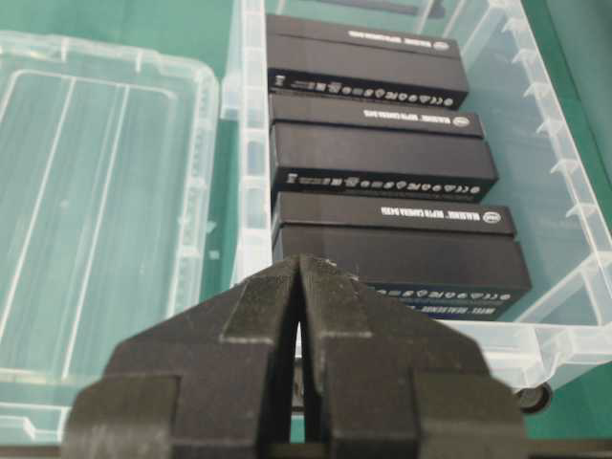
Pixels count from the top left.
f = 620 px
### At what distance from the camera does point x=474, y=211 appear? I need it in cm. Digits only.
36.6

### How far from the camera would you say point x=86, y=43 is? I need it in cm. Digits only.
52.0

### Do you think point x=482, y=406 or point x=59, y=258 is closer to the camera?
point x=482, y=406

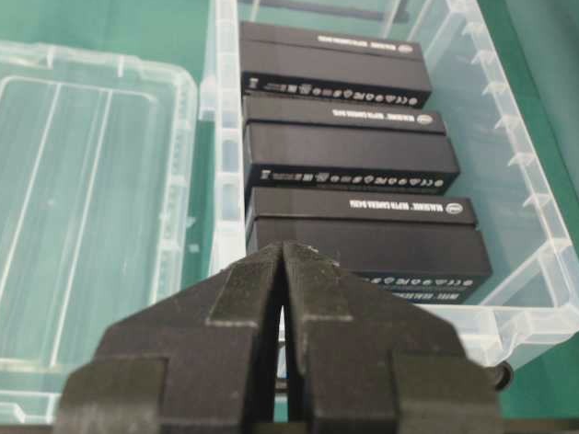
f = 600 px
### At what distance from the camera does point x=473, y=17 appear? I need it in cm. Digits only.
43.1

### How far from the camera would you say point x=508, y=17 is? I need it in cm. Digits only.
70.4

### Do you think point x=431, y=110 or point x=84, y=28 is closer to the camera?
point x=431, y=110

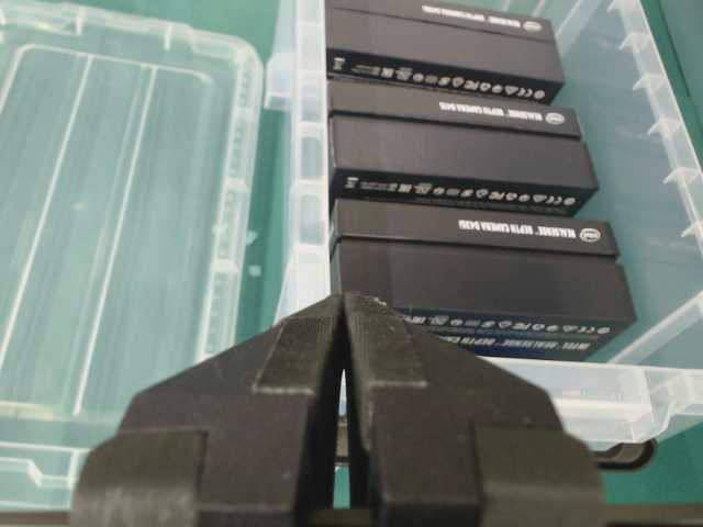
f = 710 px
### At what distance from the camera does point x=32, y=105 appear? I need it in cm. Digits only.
45.1

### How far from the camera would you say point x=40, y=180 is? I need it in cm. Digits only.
42.5

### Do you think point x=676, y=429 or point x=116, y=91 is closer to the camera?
point x=676, y=429

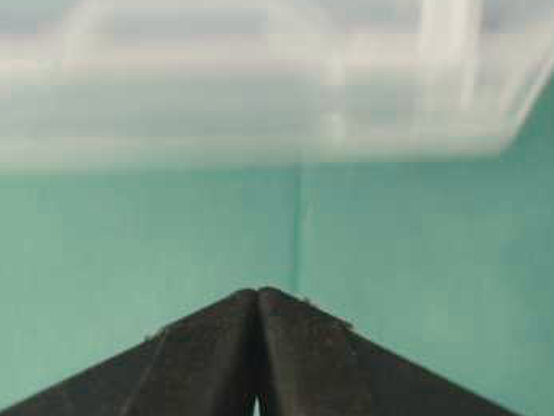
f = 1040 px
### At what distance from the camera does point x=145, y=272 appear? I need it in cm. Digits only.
29.7

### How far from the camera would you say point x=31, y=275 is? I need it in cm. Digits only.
28.8

